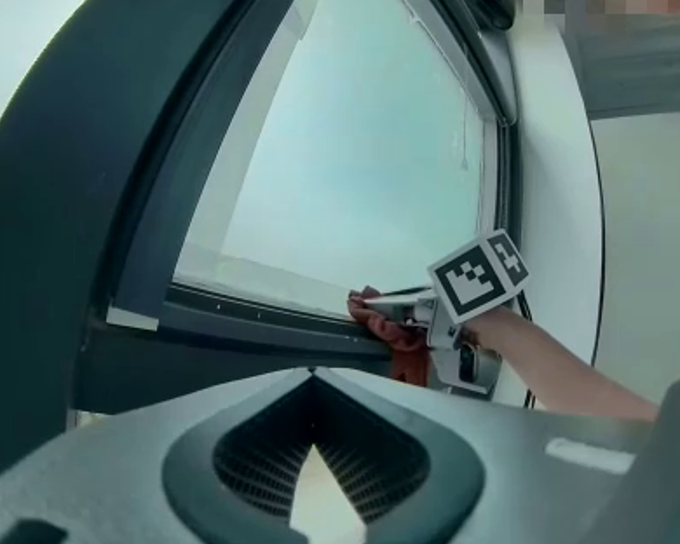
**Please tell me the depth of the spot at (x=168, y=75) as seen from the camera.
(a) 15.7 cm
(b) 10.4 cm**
b

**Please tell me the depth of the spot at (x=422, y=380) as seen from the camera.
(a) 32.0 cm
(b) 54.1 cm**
a

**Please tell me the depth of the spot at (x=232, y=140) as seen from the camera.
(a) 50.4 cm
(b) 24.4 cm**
b

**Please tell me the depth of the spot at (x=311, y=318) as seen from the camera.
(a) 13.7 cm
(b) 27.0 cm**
b

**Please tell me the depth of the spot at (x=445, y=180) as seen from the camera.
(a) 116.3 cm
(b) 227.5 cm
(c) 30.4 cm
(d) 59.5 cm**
d

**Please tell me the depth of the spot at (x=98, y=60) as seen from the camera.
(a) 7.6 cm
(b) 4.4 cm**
a

